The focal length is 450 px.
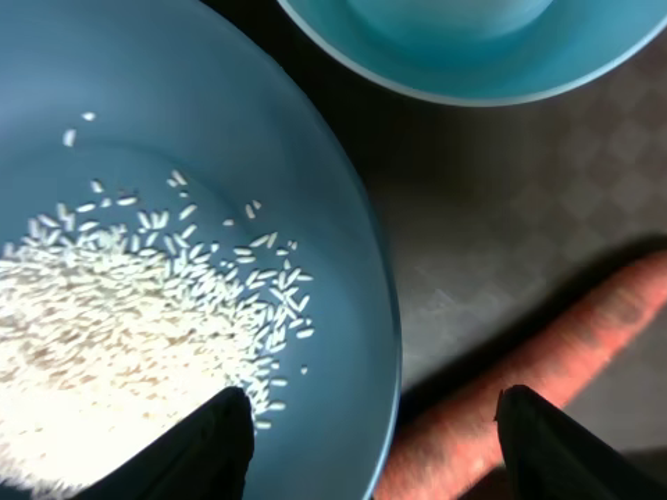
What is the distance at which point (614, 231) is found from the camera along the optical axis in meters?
0.15

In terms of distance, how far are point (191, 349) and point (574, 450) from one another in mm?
135

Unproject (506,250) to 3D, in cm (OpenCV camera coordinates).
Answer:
(6.1, 0.0, 15.5)

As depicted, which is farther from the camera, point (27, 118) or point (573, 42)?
point (27, 118)

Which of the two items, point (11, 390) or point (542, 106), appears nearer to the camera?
point (542, 106)

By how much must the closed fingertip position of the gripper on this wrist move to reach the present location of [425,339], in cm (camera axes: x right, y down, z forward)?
(2.6, -0.2, 6.6)

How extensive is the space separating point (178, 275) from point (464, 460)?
0.12 metres

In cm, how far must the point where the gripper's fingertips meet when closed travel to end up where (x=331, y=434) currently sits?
6.6

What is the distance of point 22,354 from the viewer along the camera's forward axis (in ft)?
0.56

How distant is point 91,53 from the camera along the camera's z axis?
14.4cm

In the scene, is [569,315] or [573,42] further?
[569,315]

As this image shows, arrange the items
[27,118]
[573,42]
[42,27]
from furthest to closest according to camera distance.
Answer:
1. [27,118]
2. [42,27]
3. [573,42]

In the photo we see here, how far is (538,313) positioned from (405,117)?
84mm

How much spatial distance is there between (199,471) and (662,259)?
0.15 m

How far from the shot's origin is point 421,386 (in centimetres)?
16.4

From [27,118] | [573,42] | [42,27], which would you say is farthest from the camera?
[27,118]

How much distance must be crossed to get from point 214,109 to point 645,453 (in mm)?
201

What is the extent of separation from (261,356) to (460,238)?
0.272 ft

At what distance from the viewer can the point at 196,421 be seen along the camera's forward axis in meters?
0.08

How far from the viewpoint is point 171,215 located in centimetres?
16.1

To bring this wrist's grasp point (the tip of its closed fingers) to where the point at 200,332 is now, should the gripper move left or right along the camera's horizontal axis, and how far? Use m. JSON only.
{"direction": "left", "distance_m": 0.054}

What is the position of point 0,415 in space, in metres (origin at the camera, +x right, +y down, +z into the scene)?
(-0.121, 0.061, 0.174)

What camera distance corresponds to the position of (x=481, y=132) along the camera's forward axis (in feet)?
0.49

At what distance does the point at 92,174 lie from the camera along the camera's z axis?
0.530 feet

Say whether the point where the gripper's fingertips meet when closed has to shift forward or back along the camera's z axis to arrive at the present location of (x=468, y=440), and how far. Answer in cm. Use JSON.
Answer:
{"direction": "forward", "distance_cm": 5.0}

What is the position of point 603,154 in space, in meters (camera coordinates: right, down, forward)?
(0.093, -0.033, 0.147)

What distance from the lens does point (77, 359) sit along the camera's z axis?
16.9 centimetres
